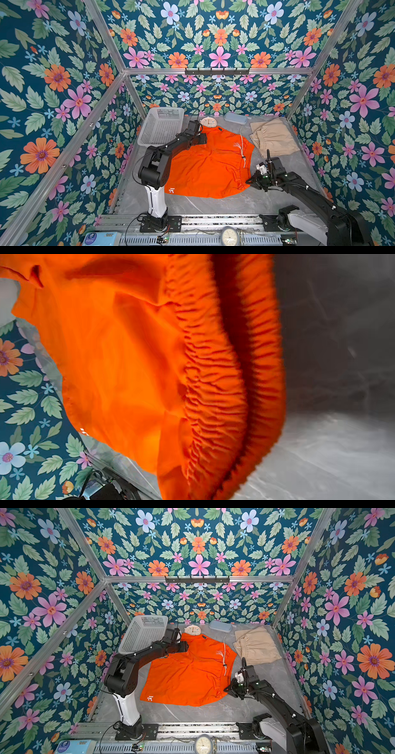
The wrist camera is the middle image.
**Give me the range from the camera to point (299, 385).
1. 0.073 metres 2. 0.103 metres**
2. 0.103 metres

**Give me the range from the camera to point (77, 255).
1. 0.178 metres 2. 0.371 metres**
1. 0.178 metres

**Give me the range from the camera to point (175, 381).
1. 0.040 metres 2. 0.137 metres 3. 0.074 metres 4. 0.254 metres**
2. 0.137 metres

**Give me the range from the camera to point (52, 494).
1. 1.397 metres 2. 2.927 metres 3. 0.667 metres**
3. 0.667 metres

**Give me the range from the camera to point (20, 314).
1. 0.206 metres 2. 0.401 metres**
2. 0.401 metres

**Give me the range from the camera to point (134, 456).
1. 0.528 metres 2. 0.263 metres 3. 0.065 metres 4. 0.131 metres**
2. 0.263 metres

